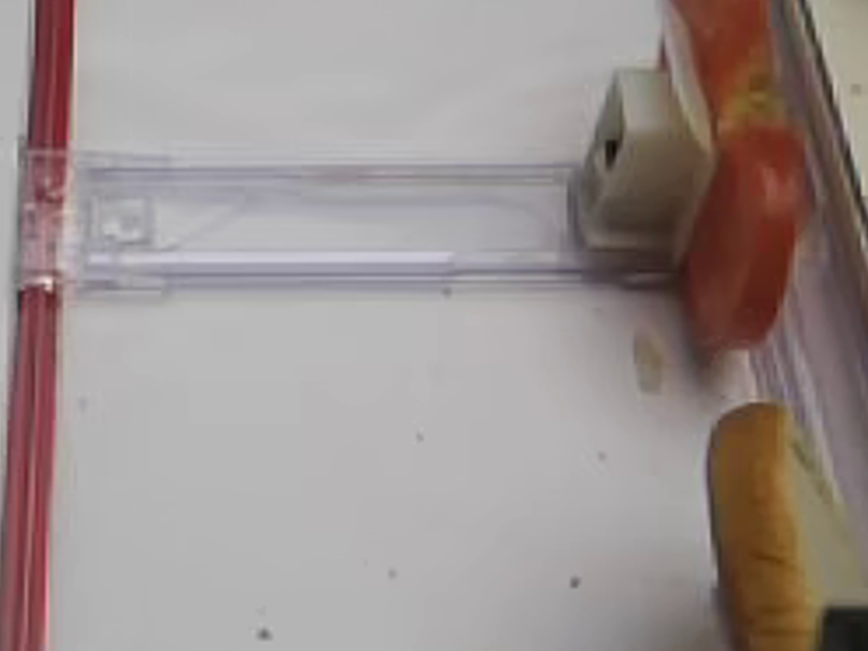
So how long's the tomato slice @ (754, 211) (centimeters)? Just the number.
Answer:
4.9
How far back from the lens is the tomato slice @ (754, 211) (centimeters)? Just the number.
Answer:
34.3
